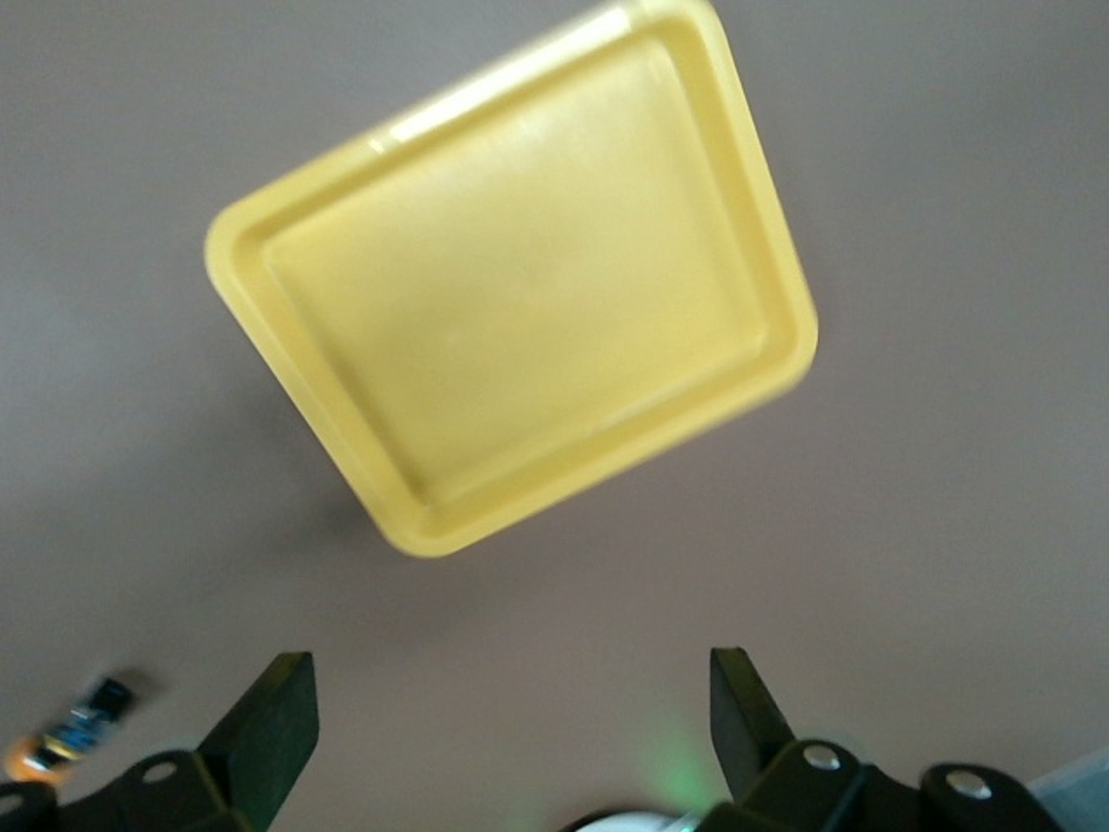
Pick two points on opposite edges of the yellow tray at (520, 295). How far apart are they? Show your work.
Real size ≈ 33.2 cm
Opposite edges: (294, 405), (765, 161)
Apparent size = √((765 - 294)² + (405 - 161)²) = 530 px
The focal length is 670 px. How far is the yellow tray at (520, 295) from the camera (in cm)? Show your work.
Depth = focal length × real size / apparent size = 670 × 33.2 / 530 = 42.0 cm
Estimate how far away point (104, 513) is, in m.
0.458
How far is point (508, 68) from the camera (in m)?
0.382
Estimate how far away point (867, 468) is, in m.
0.534
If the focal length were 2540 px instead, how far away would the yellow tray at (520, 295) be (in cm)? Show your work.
Depth = focal length × real size / apparent size = 2540 × 33.2 / 530 = 159.1 cm
